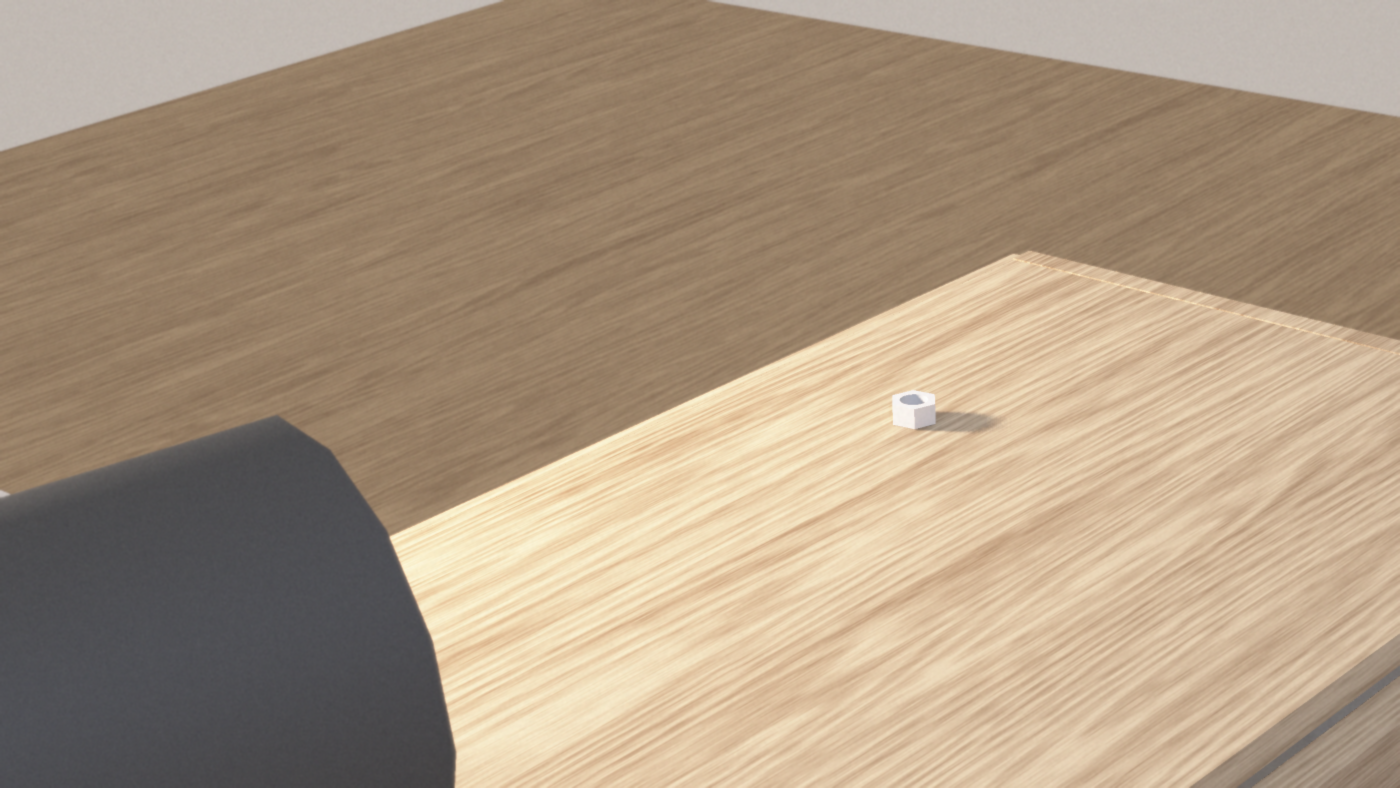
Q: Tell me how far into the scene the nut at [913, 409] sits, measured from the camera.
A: ~765mm
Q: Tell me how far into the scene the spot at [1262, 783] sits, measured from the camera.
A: ~597mm
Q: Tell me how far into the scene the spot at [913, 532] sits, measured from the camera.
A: ~703mm
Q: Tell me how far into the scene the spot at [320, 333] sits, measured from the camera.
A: ~4548mm
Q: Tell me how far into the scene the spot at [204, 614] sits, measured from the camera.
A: ~353mm
